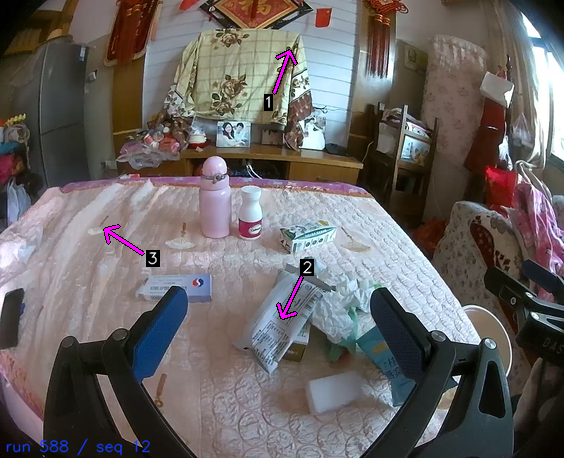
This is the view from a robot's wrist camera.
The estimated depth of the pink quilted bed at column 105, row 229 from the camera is 42.5 cm.
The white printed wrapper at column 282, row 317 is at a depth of 22.7 cm.
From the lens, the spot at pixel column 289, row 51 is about 115.6 cm away.
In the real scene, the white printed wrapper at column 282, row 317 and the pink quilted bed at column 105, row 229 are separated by 49.9 cm, point to point.
